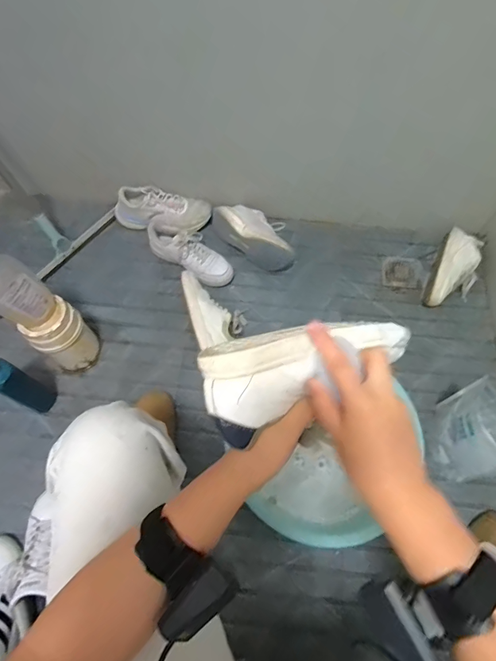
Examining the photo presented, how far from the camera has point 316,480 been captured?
2.392 ft

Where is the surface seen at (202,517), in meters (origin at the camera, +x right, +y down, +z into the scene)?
(-0.039, 0.161, 0.328)

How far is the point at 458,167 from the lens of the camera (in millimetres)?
989

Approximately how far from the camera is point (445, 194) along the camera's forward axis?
3.331 feet

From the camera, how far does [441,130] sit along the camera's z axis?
994mm

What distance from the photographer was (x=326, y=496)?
72.1 cm

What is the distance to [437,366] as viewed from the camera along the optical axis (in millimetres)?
870

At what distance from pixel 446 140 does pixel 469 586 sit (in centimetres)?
105.1

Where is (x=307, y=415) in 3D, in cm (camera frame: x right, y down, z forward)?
(5.2, 7.4, 33.4)

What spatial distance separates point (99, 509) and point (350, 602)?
1.736ft

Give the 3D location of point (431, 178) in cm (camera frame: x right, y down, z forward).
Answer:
(49.3, -41.0, 102.2)

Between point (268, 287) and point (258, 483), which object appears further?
point (268, 287)

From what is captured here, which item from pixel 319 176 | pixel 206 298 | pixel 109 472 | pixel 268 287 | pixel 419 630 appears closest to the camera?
pixel 419 630

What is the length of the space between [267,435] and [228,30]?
3.137 ft

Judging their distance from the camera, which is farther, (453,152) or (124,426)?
(453,152)

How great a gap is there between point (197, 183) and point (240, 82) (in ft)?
0.88

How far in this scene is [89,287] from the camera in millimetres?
942

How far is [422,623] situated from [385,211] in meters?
0.98

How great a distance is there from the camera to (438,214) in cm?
103.0

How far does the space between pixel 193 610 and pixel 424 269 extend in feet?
3.03

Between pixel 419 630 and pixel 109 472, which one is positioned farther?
pixel 109 472

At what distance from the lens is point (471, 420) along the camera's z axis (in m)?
0.66

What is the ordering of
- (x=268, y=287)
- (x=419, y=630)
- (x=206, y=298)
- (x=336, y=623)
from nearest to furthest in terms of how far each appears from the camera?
1. (x=419, y=630)
2. (x=336, y=623)
3. (x=206, y=298)
4. (x=268, y=287)
